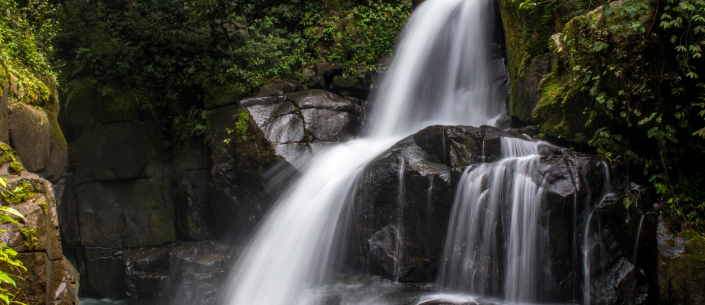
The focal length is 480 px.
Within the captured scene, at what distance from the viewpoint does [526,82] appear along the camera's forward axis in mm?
8663

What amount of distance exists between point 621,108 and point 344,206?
4648 mm

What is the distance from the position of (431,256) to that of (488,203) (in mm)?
1246

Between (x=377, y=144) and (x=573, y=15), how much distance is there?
4355 millimetres

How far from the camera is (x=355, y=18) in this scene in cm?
1335

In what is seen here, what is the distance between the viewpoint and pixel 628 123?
266 inches

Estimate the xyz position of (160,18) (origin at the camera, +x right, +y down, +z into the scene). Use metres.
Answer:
(-4.81, -3.37, 12.26)

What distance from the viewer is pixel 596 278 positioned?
6381 millimetres

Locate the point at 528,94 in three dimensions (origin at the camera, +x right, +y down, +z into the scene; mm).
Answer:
(3219, -1054, 8588)

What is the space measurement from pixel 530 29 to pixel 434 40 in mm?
3259

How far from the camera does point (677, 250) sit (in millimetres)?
5880

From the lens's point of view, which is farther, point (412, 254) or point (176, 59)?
point (176, 59)

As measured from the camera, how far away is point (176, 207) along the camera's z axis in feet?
37.9

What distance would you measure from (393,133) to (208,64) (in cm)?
480

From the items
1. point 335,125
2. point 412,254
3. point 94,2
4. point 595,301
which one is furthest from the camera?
point 94,2

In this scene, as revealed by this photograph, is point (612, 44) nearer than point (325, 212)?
Yes

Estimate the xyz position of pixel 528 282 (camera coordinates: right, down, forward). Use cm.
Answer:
(250, 185, 664)

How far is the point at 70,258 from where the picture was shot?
1158 centimetres

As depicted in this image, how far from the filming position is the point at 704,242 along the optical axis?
581 cm

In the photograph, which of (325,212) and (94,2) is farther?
(94,2)

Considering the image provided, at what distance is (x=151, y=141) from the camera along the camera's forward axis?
1178 cm

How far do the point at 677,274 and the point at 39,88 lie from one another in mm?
9381

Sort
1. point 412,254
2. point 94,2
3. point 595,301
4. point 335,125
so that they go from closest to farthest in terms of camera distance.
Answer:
point 595,301 < point 412,254 < point 335,125 < point 94,2
